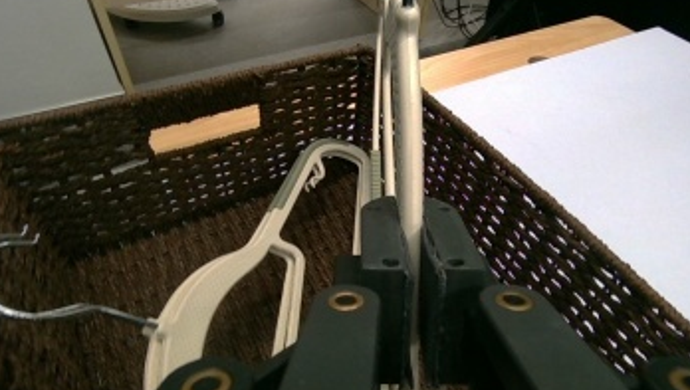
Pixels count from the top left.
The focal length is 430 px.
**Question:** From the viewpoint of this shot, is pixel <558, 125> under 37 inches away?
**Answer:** Yes

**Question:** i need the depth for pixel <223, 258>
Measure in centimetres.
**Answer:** Around 25.4 centimetres.

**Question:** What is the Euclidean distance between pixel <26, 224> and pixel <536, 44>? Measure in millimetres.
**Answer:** Estimated: 677 millimetres.

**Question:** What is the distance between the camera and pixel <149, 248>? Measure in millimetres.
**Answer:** Maybe 333 millimetres.

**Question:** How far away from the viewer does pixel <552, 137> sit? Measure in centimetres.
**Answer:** Somewhere near 47.2 centimetres.

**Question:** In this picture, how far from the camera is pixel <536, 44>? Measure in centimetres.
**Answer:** Approximately 65.9 centimetres.

